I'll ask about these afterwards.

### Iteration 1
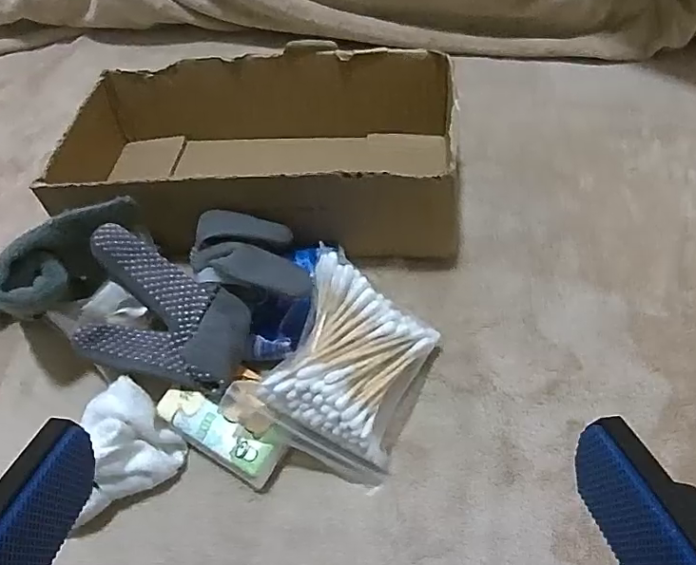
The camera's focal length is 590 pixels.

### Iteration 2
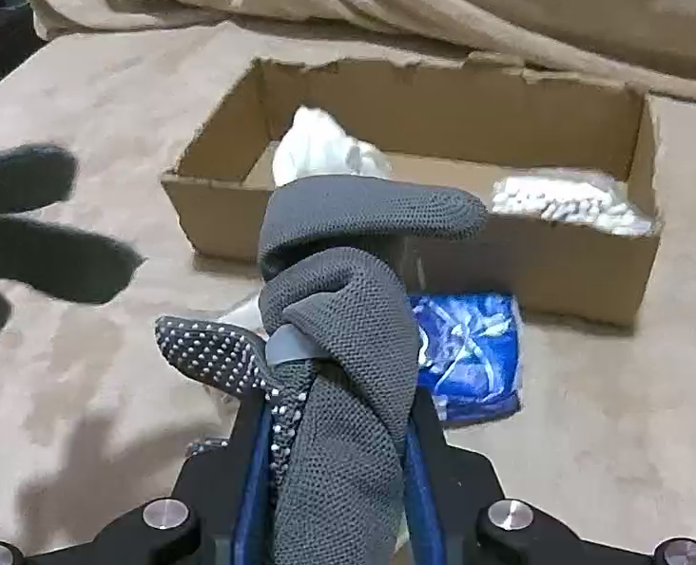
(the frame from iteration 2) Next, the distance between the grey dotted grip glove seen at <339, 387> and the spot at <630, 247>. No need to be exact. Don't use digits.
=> seven inches
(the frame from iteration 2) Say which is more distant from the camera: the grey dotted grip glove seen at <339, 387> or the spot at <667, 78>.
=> the spot at <667, 78>
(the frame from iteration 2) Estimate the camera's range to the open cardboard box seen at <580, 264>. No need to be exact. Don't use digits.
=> ten inches
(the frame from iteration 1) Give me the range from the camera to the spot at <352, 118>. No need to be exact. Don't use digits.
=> sixteen inches
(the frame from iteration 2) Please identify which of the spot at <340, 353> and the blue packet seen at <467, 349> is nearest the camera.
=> the spot at <340, 353>
